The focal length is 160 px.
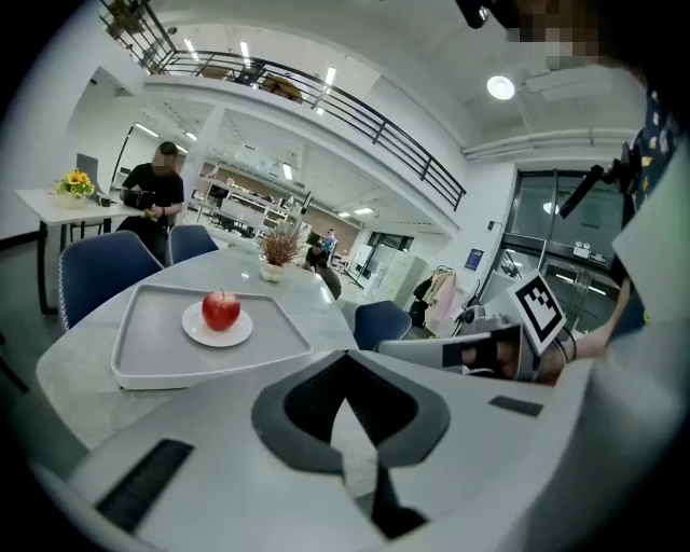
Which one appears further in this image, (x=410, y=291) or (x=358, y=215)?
(x=358, y=215)

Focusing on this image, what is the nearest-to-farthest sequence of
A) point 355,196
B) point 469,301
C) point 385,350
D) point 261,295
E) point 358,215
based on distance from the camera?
point 385,350, point 261,295, point 469,301, point 355,196, point 358,215

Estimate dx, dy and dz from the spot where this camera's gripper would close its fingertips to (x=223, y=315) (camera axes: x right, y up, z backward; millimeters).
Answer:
(-242, -27, -162)

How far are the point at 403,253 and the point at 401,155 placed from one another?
2414 millimetres

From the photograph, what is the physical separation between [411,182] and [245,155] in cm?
285.3

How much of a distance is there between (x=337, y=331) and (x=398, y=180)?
303.0 cm

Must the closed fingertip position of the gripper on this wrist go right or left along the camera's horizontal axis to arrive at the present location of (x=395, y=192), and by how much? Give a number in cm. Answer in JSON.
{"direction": "right", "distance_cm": 94.3}

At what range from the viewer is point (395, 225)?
5.147 m

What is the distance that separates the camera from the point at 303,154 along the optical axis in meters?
3.035

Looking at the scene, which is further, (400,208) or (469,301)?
(400,208)

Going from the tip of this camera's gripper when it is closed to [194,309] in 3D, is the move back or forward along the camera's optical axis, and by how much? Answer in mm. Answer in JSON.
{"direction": "forward", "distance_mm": 190}

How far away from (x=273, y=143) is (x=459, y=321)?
17.336ft

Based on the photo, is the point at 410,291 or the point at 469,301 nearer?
the point at 469,301

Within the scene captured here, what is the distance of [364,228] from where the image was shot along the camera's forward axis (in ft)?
18.829

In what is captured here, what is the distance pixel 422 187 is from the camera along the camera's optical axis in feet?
9.158

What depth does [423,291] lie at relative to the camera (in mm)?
3185

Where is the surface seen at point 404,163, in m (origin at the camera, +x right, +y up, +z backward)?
(1.210, 2.218, -2.781)

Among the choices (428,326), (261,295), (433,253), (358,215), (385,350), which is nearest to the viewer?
(385,350)

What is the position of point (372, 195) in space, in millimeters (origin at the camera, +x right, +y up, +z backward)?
(737, 2049, -3970)

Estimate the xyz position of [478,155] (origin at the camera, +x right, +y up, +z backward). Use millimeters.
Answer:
(3346, 2969, -2844)

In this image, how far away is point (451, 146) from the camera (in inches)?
117.58

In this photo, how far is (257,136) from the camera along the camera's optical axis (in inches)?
108.50

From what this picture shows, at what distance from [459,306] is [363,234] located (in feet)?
13.127

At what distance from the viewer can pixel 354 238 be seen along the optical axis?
573.9cm

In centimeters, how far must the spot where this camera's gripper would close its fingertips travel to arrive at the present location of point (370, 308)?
95.6

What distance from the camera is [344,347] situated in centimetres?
48.1

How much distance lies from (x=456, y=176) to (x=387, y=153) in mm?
2204
